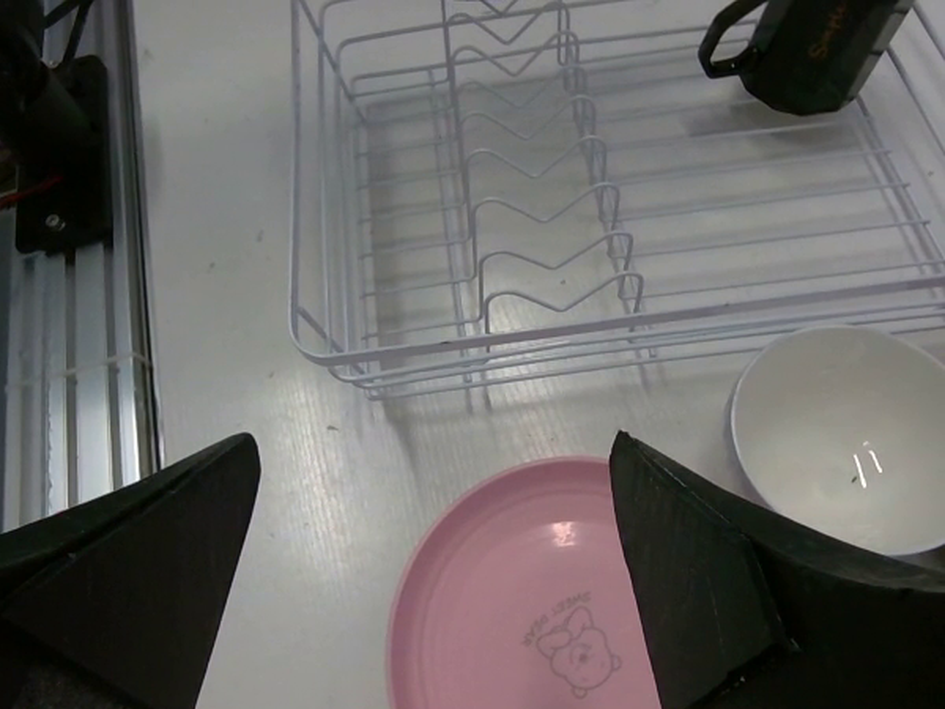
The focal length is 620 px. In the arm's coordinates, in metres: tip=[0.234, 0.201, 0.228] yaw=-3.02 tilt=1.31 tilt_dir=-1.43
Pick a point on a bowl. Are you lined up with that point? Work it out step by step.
Bowl: at (838, 405)
Going straight down, the gripper lands at: (478, 568)
Gap right in the image ≈ 0.198 m
Gap up in the image ≈ 0.080 m
Image right, in the arm's axes = (cos(yaw), sin(yaw)) = (cos(-3.02), sin(-3.02)) = (-0.993, -0.121)
Image up, in the arm's axes = (-sin(yaw), cos(yaw)) = (0.121, -0.993)
Move = gap right × image right + gap up × image up = 0.198 × (-0.993, -0.121) + 0.080 × (0.121, -0.993) = (-0.187, -0.103) m
Target = tip + move = (0.234, 0.201) + (-0.187, -0.103) = (0.047, 0.098) m
Length of the move = √((-0.187)² + (-0.103)²) = 0.213 m
Lined up (within 0.02 m)? 0.213 ≥ 0.02, so no
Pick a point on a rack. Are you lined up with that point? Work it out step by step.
Rack: at (533, 197)
Going straight down, the gripper lands at: (478, 568)
Gap right in the image ≈ 0.043 m
Gap up in the image ≈ 0.258 m
Image right, in the arm's axes = (cos(yaw), sin(yaw)) = (cos(-3.02), sin(-3.02)) = (-0.993, -0.121)
Image up, in the arm's axes = (-sin(yaw), cos(yaw)) = (0.121, -0.993)
Move = gap right × image right + gap up × image up = 0.043 × (-0.993, -0.121) + 0.258 × (0.121, -0.993) = (-0.011, -0.261) m
Target = tip + move = (0.234, 0.201) + (-0.011, -0.261) = (0.223, -0.060) m
Length of the move = √((-0.011)² + (-0.261)²) = 0.261 m
Lined up (within 0.02 m)? 0.261 ≥ 0.02, so no
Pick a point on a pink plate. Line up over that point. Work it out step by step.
Pink plate: at (520, 653)
Going straight down, the gripper lands at: (478, 568)
Gap right in the image ≈ 0.022 m
Gap up in the image ≈ -0.043 m
Image right, in the arm's axes = (cos(yaw), sin(yaw)) = (cos(-3.02), sin(-3.02)) = (-0.993, -0.121)
Image up, in the arm's axes = (-sin(yaw), cos(yaw)) = (0.121, -0.993)
Move = gap right × image right + gap up × image up = 0.022 × (-0.993, -0.121) + (-0.043) × (0.121, -0.993) = (-0.027, 0.040) m
Target = tip + move = (0.234, 0.201) + (-0.027, 0.040) = (0.207, 0.241) m
Length of the move = √((-0.027)² + 0.040²) = 0.048 m
Already lined up (within 0.02 m)? 0.048 ≥ 0.02, so no
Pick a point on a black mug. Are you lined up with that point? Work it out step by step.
Black mug: at (813, 51)
Going straight down, the gripper lands at: (478, 568)
Gap right in the image ≈ 0.218 m
Gap up in the image ≈ 0.302 m
Image right, in the arm's axes = (cos(yaw), sin(yaw)) = (cos(-3.02), sin(-3.02)) = (-0.993, -0.121)
Image up, in the arm's axes = (-sin(yaw), cos(yaw)) = (0.121, -0.993)
Move = gap right × image right + gap up × image up = 0.218 × (-0.993, -0.121) + 0.302 × (0.121, -0.993) = (-0.180, -0.326) m
Target = tip + move = (0.234, 0.201) + (-0.180, -0.326) = (0.054, -0.125) m
Length of the move = √((-0.180)² + (-0.326)²) = 0.372 m
Lined up (within 0.02 m)? 0.372 ≥ 0.02, so no
